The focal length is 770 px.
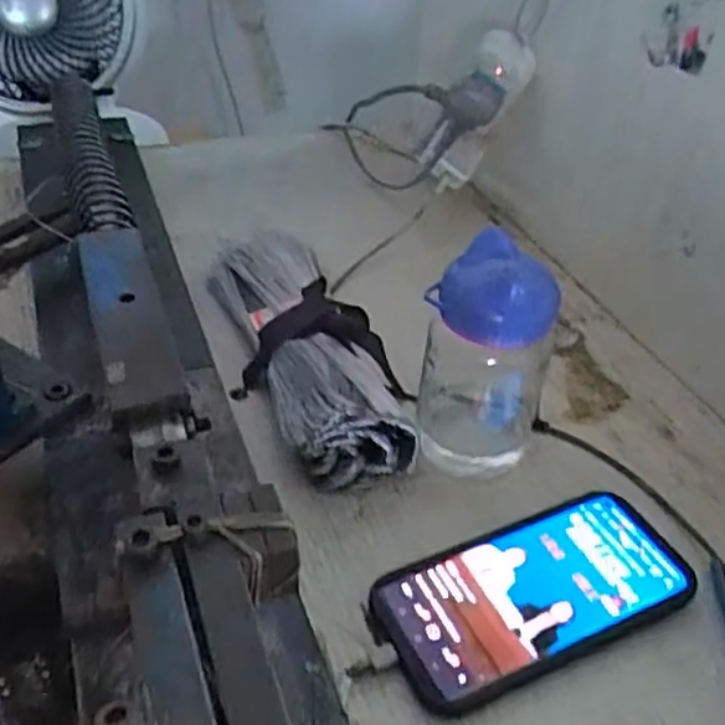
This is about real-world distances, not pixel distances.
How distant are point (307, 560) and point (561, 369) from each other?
23.2 centimetres

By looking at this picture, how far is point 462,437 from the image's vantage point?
0.473m

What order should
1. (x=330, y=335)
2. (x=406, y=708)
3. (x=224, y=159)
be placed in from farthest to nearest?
(x=224, y=159)
(x=330, y=335)
(x=406, y=708)

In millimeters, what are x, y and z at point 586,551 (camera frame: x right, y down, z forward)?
(122, 103, 419)

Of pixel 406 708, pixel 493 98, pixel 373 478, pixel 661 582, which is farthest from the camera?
pixel 493 98

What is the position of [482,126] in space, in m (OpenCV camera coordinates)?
(0.102, -0.202, 0.654)

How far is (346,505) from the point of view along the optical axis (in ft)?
1.471

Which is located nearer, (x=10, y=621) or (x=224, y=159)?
(x=10, y=621)

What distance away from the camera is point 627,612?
1.286 feet

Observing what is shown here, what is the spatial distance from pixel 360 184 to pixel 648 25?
295 millimetres

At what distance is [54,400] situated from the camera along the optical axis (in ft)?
1.373

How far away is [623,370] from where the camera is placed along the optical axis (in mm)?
552

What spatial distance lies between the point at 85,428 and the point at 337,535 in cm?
15.1

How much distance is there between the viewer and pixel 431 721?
0.353 meters

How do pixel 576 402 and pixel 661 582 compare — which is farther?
pixel 576 402

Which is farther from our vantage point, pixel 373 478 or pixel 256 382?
pixel 256 382

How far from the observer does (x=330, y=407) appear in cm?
42.5

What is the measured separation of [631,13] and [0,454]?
19.14 inches

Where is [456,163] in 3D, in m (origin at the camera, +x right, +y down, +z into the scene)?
(0.084, -0.178, 0.686)

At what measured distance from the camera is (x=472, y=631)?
0.380 meters

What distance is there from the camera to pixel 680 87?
1.653 feet

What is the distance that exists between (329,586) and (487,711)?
0.104 meters

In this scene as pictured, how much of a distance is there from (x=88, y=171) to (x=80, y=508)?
0.738 ft
